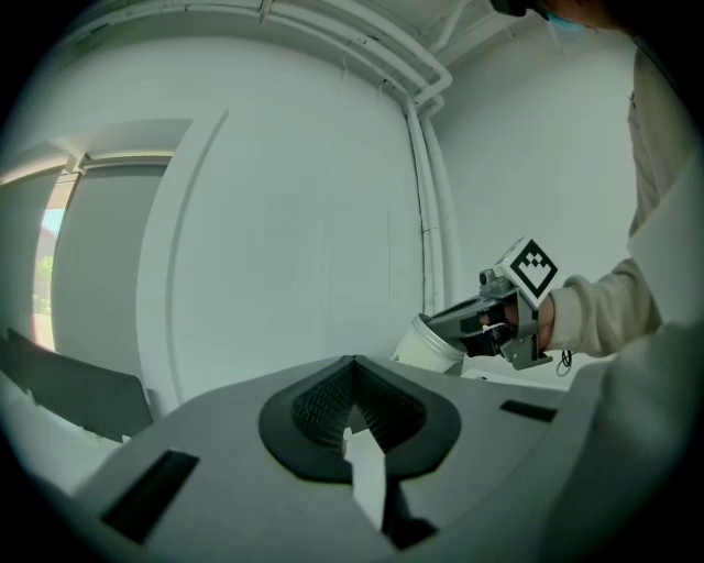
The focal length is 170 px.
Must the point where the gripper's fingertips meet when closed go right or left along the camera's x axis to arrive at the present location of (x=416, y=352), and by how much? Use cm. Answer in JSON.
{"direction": "right", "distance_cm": 7.2}

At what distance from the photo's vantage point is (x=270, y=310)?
1.428ft

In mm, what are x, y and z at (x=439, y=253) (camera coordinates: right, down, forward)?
(417, -121, 750)

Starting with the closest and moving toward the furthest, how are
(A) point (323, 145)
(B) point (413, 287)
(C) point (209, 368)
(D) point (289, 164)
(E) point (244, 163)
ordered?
(C) point (209, 368), (E) point (244, 163), (D) point (289, 164), (A) point (323, 145), (B) point (413, 287)

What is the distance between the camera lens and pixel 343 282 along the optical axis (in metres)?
0.566

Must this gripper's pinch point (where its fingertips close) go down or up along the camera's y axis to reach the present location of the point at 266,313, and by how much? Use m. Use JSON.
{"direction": "down", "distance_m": 0.047}

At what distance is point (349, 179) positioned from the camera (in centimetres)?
61.8

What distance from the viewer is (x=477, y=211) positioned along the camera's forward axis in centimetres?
84.7

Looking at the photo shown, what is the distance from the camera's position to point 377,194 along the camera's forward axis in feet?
2.274

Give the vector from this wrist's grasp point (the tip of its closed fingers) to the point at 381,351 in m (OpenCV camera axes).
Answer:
(0.103, 0.241, 0.519)

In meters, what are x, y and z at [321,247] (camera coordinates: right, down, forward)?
(-0.105, -0.100, 0.534)

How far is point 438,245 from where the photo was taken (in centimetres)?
75.5

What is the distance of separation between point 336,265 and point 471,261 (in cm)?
82.3

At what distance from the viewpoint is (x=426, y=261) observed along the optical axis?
0.798 meters

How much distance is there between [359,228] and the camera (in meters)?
0.622

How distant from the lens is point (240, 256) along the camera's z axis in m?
0.403

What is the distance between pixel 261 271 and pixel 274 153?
1.354 feet

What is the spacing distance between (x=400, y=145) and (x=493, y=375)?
148.8 cm

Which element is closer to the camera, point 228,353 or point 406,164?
point 228,353

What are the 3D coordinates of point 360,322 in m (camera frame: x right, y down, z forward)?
(0.024, 0.162, 0.589)

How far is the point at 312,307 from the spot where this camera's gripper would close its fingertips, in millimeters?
416

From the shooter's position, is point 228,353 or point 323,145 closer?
point 228,353

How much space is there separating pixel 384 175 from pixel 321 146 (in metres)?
0.329

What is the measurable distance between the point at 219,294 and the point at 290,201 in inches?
13.70

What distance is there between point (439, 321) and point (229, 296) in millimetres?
480

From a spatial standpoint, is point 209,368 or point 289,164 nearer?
point 209,368

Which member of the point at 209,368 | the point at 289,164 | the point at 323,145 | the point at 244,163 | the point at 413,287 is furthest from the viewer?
the point at 413,287
